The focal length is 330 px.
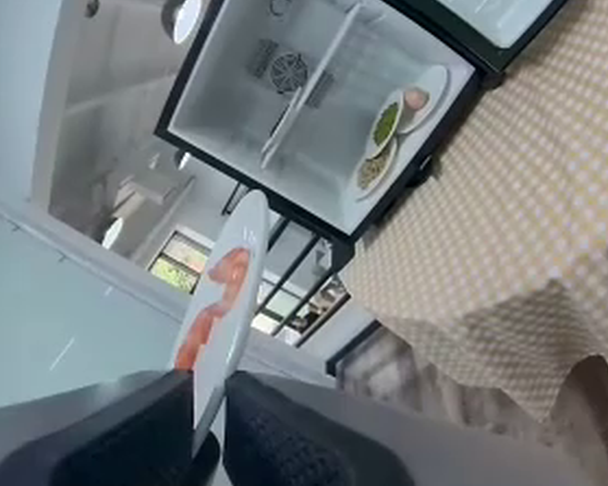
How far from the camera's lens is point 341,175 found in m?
0.83

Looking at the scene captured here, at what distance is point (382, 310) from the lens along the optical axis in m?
0.58

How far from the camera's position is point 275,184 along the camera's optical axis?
0.64 m

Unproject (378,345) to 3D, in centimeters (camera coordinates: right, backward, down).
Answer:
(39.6, -175.0, 53.0)

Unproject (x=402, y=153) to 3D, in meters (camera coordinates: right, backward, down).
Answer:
(0.188, -0.621, -0.163)

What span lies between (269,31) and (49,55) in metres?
1.32

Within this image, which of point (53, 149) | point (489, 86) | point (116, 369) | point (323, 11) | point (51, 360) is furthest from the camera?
point (53, 149)

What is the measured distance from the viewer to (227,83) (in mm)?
703

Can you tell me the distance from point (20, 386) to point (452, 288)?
4.925 feet

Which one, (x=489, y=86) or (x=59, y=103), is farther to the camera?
(x=59, y=103)

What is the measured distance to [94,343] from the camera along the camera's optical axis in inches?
51.70

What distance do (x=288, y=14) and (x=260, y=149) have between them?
1.014 feet

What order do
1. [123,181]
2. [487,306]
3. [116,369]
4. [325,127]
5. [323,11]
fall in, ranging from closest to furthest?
[487,306] < [323,11] < [325,127] < [116,369] < [123,181]

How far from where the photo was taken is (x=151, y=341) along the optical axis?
1517mm

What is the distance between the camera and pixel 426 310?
0.48 meters

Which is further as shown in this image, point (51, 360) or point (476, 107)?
point (51, 360)

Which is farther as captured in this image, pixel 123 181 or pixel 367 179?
pixel 123 181

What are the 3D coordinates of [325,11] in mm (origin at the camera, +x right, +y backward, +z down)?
(71, -629, -489)

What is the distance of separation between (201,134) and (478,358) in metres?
0.61

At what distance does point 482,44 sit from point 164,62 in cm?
503.4

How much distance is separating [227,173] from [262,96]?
24.6 centimetres

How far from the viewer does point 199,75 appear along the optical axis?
20.93 inches

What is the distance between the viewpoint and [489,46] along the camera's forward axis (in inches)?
17.81
